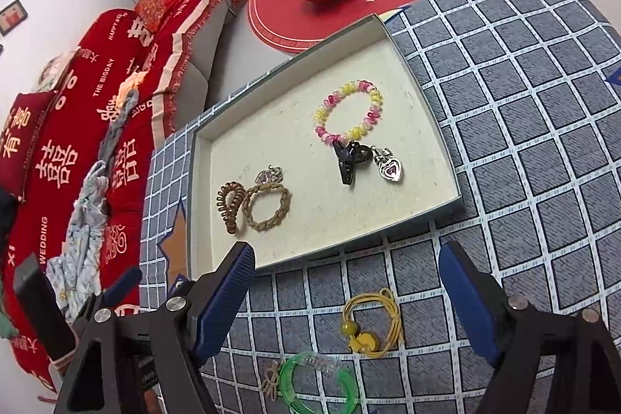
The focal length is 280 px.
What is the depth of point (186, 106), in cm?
113.4
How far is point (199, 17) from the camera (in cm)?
131.4
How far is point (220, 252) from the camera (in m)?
0.30
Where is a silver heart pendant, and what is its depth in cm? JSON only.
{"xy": [389, 166], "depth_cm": 22.9}
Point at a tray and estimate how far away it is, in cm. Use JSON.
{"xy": [265, 129], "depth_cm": 32.6}
